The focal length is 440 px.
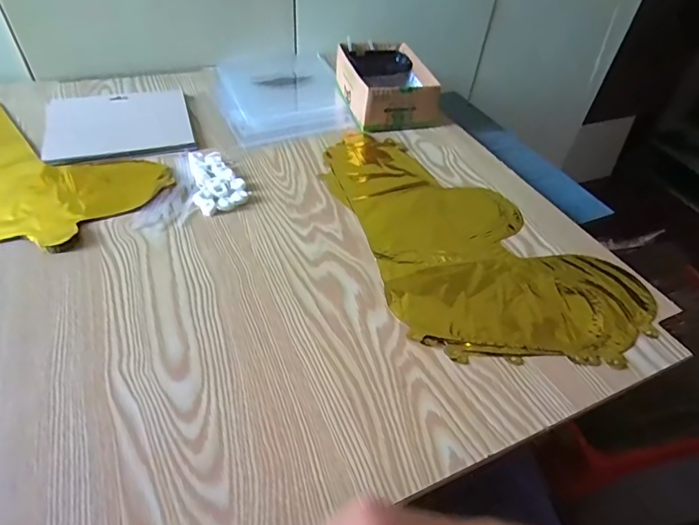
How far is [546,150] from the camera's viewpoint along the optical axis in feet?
5.35

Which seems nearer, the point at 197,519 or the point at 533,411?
the point at 197,519

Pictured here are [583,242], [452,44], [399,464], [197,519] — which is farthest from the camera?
[452,44]

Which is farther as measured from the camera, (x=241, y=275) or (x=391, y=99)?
(x=391, y=99)

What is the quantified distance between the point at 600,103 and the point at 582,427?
204.9 centimetres

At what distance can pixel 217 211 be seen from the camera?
1.780 feet

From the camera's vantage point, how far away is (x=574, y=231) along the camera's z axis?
0.55 m

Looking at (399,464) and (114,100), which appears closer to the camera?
(399,464)

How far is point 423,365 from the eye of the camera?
407 mm

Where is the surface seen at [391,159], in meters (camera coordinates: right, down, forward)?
(0.063, -0.152, 0.650)

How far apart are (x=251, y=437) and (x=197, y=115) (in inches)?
21.77

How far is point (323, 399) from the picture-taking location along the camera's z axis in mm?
378

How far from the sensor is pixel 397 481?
33.4 cm

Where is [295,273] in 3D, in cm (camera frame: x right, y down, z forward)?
(-6.0, 1.2, 48.2)

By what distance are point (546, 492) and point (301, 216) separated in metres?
0.49

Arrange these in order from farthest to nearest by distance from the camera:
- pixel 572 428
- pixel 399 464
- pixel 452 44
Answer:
1. pixel 452 44
2. pixel 572 428
3. pixel 399 464

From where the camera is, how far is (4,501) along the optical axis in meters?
0.31

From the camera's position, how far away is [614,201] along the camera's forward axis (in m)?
2.53

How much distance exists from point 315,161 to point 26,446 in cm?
46.6

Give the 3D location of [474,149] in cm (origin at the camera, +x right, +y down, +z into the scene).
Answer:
(19.8, -17.9, 69.6)

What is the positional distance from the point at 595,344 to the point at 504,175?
29.4cm

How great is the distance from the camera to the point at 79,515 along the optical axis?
0.31m

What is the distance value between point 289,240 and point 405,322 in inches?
6.86
